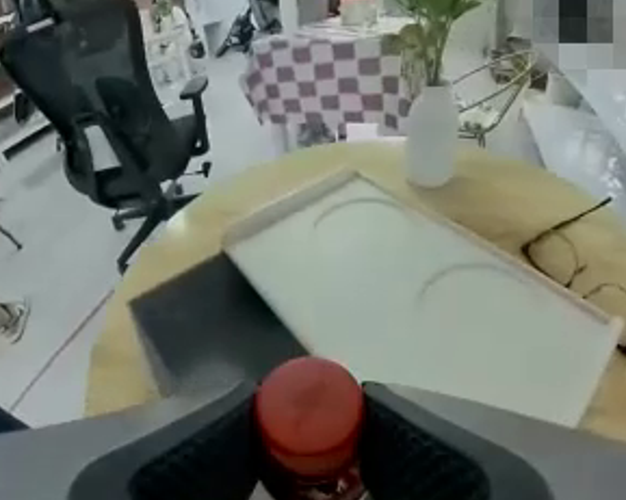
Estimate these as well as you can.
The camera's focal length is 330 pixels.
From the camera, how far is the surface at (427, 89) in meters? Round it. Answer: 0.32 m.
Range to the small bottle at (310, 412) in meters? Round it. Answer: 0.09 m.
